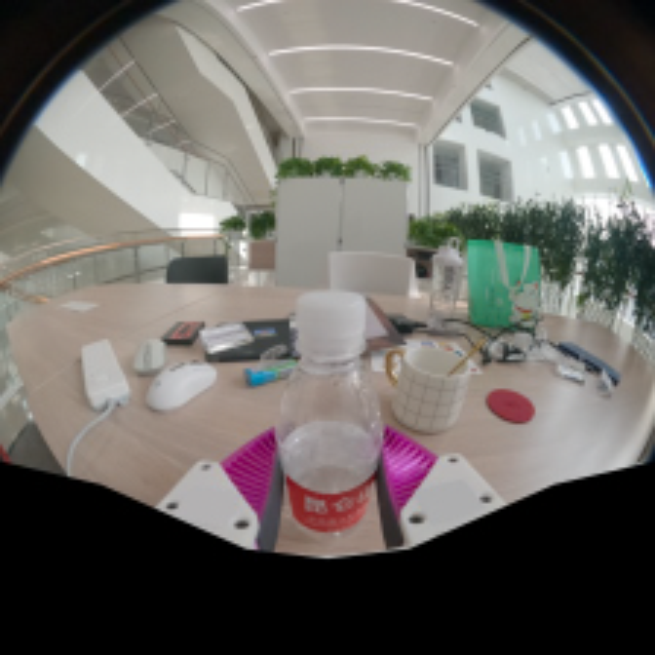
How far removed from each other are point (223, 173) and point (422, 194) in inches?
210.38

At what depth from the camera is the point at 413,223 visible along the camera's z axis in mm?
2733

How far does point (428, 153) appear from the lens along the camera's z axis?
575.8 cm

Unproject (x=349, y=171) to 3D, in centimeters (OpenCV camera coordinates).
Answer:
(24.1, -184.4, 263.4)

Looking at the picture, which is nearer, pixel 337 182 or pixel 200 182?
pixel 337 182

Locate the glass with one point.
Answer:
(431, 381)

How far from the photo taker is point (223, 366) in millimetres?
392

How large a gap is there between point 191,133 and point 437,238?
15.224ft

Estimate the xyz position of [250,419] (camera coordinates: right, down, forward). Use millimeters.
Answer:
(-93, 110, 278)

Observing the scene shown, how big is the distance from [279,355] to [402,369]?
0.231 metres

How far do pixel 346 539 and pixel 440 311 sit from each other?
604 mm

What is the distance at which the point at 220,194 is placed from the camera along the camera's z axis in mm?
4666

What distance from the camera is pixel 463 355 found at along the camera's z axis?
0.469 meters

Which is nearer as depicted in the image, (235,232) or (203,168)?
(235,232)

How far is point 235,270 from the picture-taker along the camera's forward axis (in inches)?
146.21

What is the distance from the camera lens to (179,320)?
59.7cm

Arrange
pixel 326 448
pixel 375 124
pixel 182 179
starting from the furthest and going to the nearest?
pixel 375 124 > pixel 182 179 > pixel 326 448

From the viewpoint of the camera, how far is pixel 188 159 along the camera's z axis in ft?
10.637
